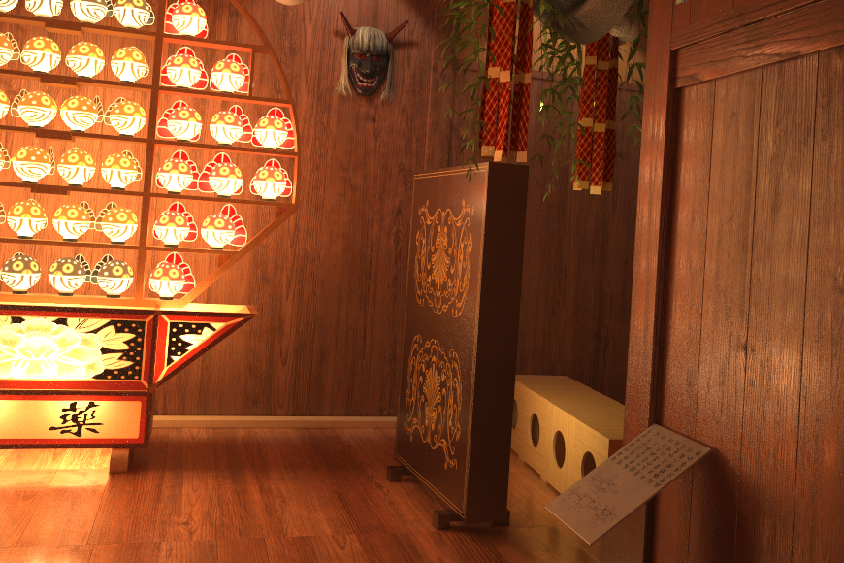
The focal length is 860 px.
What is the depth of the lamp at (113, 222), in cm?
353.0
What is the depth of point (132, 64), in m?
3.474
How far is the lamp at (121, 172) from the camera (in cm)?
352.9
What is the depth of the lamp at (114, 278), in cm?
352.5
